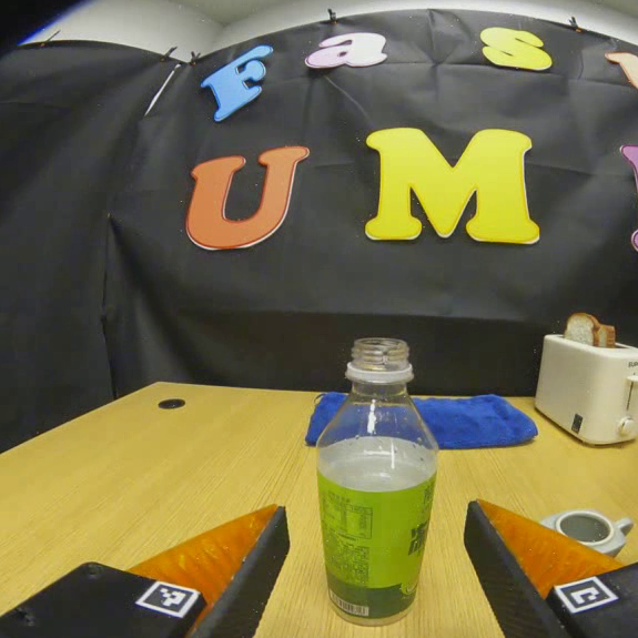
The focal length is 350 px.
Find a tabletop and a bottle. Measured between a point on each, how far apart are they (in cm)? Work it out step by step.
Tabletop: at (130, 472), depth ≈ 32.8 cm
Bottle: at (375, 482), depth ≈ 13.8 cm
Difference across the image ≈ 29.5 cm
Depth difference = 32.8 − 13.8 = 19.0 cm
Distance = √(difference across the image² + depth difference²) = √(29.5² + 19.0²) = 35.1 cm
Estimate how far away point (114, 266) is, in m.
0.697
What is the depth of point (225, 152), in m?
0.661
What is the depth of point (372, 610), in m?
0.159
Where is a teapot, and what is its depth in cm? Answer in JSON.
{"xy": [590, 528], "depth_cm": 19.0}
